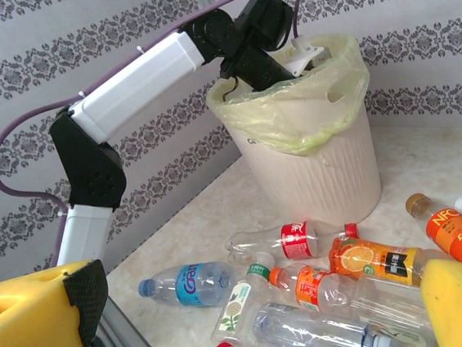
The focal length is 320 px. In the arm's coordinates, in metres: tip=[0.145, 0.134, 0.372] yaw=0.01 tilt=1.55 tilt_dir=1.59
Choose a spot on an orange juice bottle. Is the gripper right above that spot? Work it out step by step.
Orange juice bottle: at (355, 257)
Spot straight below the gripper: below the picture
Offset right in the picture ≈ 0.023 m
Offset up in the picture ≈ 0.276 m
Picture right, in the arm's axes = (cos(yaw), sin(yaw)) = (cos(0.01), sin(0.01)) = (1.000, 0.010)
Picture up, in the arm's axes = (-sin(yaw), cos(yaw)) = (-0.010, 1.000)
Move = offset right × picture right + offset up × picture up = 0.023 × (1.000, 0.010) + 0.276 × (-0.010, 1.000) = (0.020, 0.276) m
New position = tip + move = (0.145, 0.134) + (0.020, 0.276) = (0.165, 0.410) m
Length of the move = √(0.020² + 0.276²) = 0.277 m
Lined up (within 0.02 m)? 0.277 ≥ 0.02, so no
